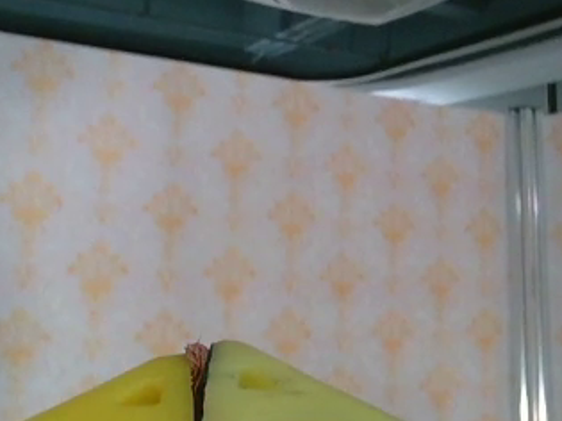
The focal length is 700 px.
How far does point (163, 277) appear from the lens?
0.702 m

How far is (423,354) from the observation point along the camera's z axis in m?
0.872

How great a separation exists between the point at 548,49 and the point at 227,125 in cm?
338.2

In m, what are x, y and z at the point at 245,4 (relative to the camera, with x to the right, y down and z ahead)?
(-0.202, -1.173, 3.901)

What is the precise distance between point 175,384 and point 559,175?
0.916m

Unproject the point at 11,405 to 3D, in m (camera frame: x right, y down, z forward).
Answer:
(-0.240, 0.174, 0.623)

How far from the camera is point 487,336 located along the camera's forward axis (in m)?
0.924

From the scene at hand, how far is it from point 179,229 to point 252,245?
0.283 ft

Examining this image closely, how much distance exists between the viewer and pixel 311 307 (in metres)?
0.793

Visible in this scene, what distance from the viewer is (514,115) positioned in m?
0.949

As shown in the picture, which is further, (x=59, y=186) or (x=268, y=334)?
(x=268, y=334)

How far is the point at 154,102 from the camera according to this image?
2.280 ft

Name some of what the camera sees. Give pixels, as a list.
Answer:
- thin red wire (197, 352)

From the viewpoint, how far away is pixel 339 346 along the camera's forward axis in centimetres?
81.2

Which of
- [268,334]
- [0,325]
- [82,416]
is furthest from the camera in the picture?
[268,334]

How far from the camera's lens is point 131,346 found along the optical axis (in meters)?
0.684

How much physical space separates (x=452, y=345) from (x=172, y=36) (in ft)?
10.210

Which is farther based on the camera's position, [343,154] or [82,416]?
[343,154]
